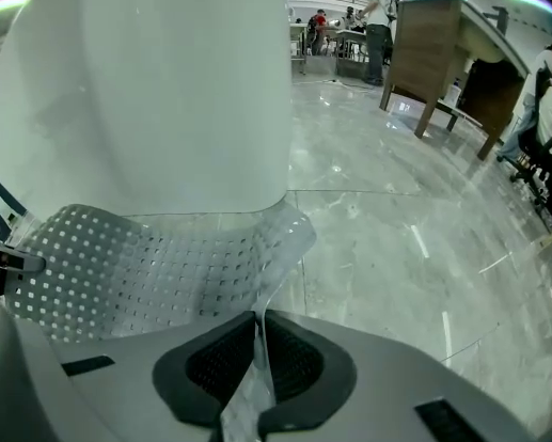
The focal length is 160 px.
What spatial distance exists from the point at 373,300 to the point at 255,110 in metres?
0.354

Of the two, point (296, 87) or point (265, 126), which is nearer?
point (265, 126)

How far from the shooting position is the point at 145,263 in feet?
0.901

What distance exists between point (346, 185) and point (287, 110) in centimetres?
25.3

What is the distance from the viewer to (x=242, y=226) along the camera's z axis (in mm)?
334

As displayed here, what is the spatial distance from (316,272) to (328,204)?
0.556 feet

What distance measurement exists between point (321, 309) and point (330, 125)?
73.9cm

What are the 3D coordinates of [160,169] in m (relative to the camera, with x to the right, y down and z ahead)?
(-0.222, -0.104, 0.262)

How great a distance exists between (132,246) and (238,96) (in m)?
0.389

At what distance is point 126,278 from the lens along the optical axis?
9.85 inches

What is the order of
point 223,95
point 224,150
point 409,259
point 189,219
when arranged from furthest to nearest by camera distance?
point 189,219 > point 409,259 > point 224,150 > point 223,95

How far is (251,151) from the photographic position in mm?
252

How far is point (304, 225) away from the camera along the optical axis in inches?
12.97

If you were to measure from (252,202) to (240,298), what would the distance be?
19.2 cm

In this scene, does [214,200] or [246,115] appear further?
[214,200]

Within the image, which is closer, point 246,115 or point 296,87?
point 246,115

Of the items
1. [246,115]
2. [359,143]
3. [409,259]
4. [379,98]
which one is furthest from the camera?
[379,98]

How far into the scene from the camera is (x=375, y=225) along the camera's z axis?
0.332 m

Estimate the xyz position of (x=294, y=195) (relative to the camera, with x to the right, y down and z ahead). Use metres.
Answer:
(0.044, -0.061, 0.387)

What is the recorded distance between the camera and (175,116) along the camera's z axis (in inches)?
7.71

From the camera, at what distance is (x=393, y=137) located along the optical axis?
2.063 ft

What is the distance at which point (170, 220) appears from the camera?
0.347m

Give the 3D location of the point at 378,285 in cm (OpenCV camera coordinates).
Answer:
(18.7, 11.3, 25.4)
